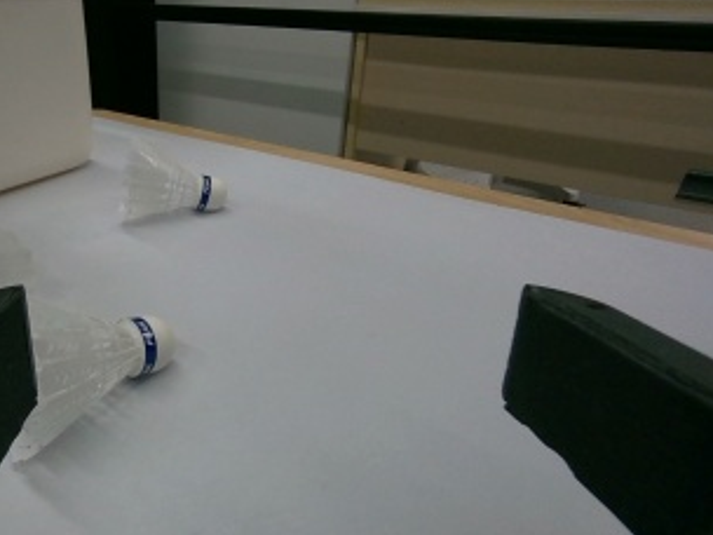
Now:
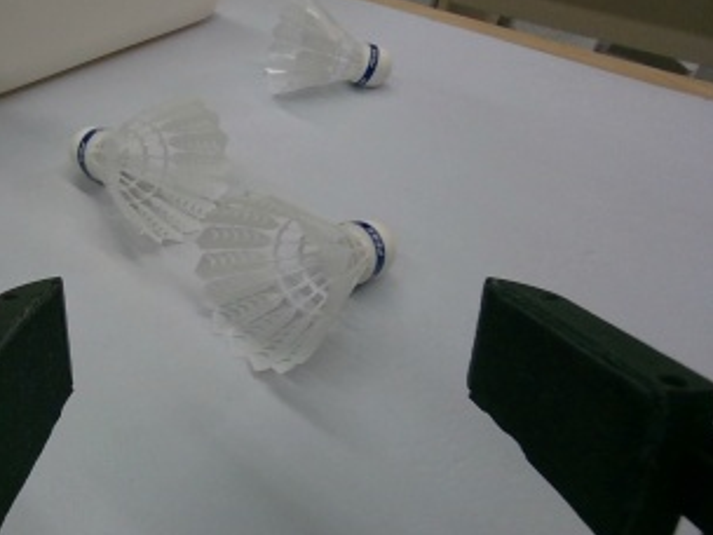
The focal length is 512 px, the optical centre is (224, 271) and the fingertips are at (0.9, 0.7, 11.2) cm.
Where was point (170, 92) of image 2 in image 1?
[26, 226]
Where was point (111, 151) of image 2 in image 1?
out of view
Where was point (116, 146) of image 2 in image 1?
out of view
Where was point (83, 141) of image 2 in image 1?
out of view
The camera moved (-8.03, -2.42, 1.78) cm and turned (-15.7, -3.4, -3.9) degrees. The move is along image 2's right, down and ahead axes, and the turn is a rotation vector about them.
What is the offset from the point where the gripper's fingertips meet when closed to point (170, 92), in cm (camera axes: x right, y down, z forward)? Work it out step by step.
Same point in image 1: (26, 226)
Lens distortion: small
With the camera's turn undone = (26, 226) rotated by (15.7, 3.4, 3.9) degrees = (57, 67)
Parallax in x = 57 − 170 = -113 px
Pixels from centre = 57 − 224 = -167 px
Depth = (focal length × move right − pixels from centre × move ahead) / parallax = (512 × (-8.03) − (-167) × 1.78) / (-113) = (-4111.36 − (-297.26)) / (-113) = -3814.1 / (-113) = 33.8 cm
Right of the camera = (x − centre x) × depth / focal length = (170 − 224) × 33.8 / 512 = -3.6 cm
Down from the camera = (y − centre y) × depth / focal length = (92 − 271) × 33.8 / 512 = -11.8 cm
From the fingertips = (right, down, depth) − fingertips = (-3.6, -11.8, 33.8) − (0.9, 0.7, 11.2) = (-4.5, -12.5, 22.6) cm
Between the fingers? no
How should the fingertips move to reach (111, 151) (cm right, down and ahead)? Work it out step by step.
Same point in image 1: out of view, so can't triangulate
Depth ≈ 23.2 cm
Right of the camera = (x − centre x) × depth / focal length = (111 − 224) × 23.2 / 512 = -5.1 cm
Down from the camera = (y − centre y) × depth / focal length = (151 − 271) × 23.2 / 512 = -5.4 cm
From the fingertips = (right, down, depth) − fingertips = (-5.1, -5.4, 23.2) − (0.9, 0.7, 11.2) = (-6.0, -6.1, 12.0) cm
Between the fingers? no
